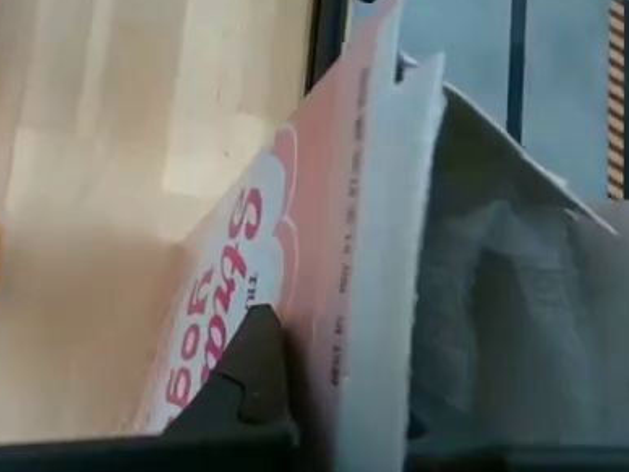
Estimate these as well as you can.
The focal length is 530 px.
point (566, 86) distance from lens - 2.05 m
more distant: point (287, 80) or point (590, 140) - point (590, 140)
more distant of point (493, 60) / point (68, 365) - point (493, 60)
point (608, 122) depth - 2.17 m
